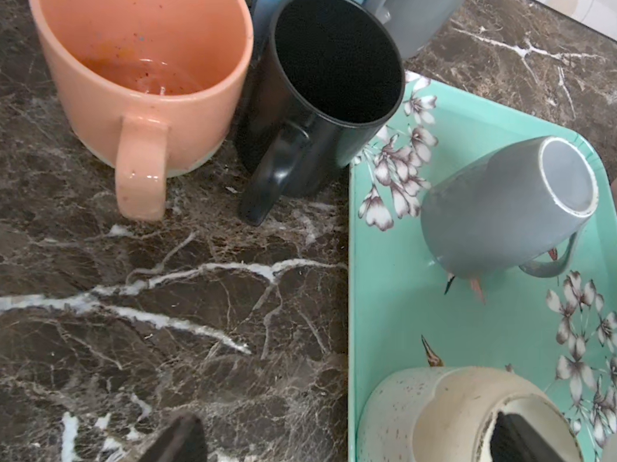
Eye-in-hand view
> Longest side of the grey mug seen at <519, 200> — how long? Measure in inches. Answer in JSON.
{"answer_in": 4.6}
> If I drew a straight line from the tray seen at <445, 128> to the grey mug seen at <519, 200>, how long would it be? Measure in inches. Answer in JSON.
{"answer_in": 5.5}
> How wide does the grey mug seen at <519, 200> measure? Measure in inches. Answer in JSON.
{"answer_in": 3.0}
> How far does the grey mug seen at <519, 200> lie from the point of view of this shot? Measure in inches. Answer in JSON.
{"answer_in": 9.4}
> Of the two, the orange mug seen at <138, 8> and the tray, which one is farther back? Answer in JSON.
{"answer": "tray"}
